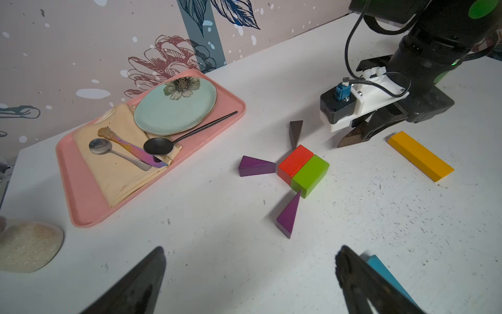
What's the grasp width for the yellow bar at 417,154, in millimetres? 32 millimetres.
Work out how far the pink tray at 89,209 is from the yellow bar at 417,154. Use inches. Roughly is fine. 22 inches.
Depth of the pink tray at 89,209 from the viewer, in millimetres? 308 millimetres.
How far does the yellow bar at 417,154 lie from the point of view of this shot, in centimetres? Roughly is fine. 29 centimetres.
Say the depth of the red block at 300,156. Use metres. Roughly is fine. 0.30 metres.
